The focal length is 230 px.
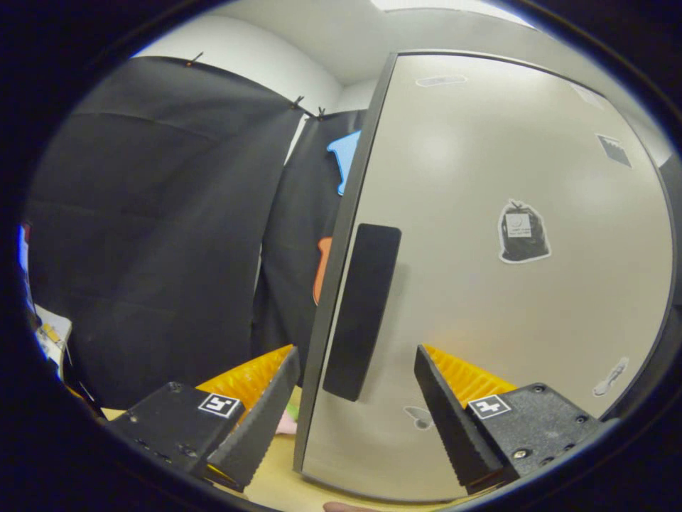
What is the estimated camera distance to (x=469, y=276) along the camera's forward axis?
0.464 feet

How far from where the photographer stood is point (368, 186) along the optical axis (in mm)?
190

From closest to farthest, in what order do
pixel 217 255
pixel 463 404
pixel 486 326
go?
pixel 463 404, pixel 486 326, pixel 217 255

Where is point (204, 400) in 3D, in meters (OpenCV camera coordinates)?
(-0.058, 0.065, 0.061)

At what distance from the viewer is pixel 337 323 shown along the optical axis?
14.6 cm

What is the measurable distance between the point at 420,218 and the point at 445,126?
4.48 inches

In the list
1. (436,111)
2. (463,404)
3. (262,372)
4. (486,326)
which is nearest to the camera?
(463,404)

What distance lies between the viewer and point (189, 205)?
798mm

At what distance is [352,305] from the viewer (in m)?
0.143

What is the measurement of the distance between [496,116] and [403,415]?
1.081 ft

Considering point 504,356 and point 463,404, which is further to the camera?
point 504,356

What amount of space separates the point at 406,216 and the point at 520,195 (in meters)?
0.097

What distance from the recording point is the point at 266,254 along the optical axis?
809 millimetres

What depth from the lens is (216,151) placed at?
848 millimetres

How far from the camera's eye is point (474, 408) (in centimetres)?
5.5

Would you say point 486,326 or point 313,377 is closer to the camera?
point 486,326

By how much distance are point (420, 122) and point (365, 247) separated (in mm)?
159

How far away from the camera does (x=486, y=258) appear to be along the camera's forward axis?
13.7cm

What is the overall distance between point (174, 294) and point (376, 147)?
0.920m

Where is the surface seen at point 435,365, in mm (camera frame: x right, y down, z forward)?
(53, 70, 107)

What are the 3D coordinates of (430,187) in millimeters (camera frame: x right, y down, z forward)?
(71, -63, 164)

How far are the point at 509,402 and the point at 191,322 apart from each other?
0.935 m

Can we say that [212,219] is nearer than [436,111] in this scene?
No
